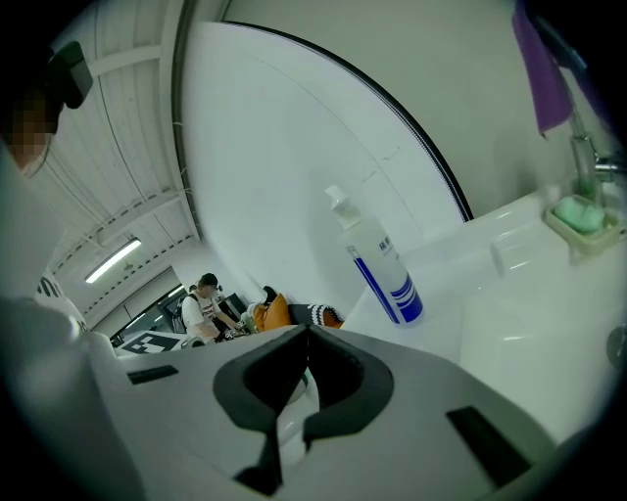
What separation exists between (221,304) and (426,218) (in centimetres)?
353.8

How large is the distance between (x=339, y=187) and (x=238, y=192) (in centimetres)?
63.5

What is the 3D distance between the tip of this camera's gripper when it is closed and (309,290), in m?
0.697

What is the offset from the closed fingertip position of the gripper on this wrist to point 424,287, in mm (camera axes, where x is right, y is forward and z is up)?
(223, 131, -10)

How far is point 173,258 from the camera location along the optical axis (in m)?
2.709

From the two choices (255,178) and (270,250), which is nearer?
(255,178)

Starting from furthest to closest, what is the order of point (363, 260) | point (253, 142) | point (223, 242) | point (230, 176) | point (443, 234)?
point (223, 242) → point (230, 176) → point (253, 142) → point (443, 234) → point (363, 260)

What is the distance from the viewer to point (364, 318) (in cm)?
28.5

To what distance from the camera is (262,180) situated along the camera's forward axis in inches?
21.70

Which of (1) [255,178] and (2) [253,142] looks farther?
(1) [255,178]

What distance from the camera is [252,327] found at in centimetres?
162.8

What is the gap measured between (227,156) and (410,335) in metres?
0.972

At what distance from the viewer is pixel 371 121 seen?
224 mm

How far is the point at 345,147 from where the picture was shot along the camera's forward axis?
0.290 metres

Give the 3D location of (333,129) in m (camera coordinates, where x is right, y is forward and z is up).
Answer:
(0.052, 0.280, 0.287)

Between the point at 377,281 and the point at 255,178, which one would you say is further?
the point at 255,178

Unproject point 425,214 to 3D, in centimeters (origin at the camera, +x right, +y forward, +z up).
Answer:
(23.8, 25.7, 8.2)

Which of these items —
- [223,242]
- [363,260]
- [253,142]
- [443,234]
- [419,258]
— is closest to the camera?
[363,260]

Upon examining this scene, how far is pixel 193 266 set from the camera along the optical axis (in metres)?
2.890

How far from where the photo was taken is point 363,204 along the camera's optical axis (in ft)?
1.122

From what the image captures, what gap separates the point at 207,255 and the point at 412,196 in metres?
3.870

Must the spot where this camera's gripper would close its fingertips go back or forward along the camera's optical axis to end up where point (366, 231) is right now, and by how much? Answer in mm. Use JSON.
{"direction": "forward", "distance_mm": 70}

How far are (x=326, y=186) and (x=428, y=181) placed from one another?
9.70 inches

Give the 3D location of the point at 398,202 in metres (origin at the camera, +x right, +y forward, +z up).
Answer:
(0.188, 0.283, 0.113)

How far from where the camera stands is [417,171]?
22.5 centimetres

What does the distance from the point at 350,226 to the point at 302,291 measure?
72.7cm

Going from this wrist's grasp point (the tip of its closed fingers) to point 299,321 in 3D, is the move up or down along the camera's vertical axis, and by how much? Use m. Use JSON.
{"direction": "down", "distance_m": 0.385}
